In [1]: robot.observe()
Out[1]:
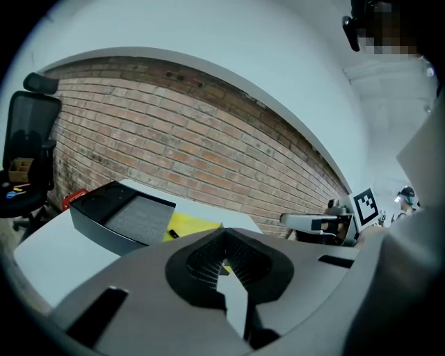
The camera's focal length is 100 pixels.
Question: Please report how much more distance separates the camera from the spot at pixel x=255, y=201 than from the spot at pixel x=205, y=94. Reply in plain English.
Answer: 22.2 centimeters.

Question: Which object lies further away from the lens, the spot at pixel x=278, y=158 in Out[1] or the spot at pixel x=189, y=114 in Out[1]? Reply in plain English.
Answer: My answer is the spot at pixel x=278, y=158 in Out[1].

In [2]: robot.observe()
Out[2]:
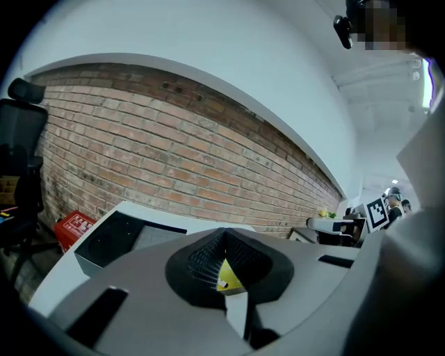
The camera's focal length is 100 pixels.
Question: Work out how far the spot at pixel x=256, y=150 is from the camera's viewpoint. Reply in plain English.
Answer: The spot at pixel x=256, y=150 sits about 61.8 centimeters away.

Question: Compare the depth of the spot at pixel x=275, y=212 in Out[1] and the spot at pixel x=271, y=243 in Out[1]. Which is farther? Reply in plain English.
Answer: The farther one is the spot at pixel x=275, y=212 in Out[1].

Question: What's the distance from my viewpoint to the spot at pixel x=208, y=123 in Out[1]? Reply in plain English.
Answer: Roughly 51.3 centimeters.

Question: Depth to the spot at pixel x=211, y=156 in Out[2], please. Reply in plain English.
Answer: It's roughly 53.5 centimeters from the lens.

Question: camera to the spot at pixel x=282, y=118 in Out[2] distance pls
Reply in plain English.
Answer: It's 48.1 centimeters away.

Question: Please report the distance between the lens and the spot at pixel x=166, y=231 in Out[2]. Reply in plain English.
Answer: The spot at pixel x=166, y=231 in Out[2] sits about 29.4 centimeters away.

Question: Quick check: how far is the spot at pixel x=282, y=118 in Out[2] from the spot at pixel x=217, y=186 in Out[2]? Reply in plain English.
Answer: approx 52.1 centimeters

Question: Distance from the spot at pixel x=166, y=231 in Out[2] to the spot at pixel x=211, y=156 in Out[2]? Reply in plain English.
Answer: It comes to 39.2 centimeters.

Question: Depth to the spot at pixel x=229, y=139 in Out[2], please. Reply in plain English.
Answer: Roughly 55.1 centimeters from the viewpoint.

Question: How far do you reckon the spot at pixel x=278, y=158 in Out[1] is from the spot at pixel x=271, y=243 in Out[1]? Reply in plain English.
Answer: It comes to 70.9 centimeters.

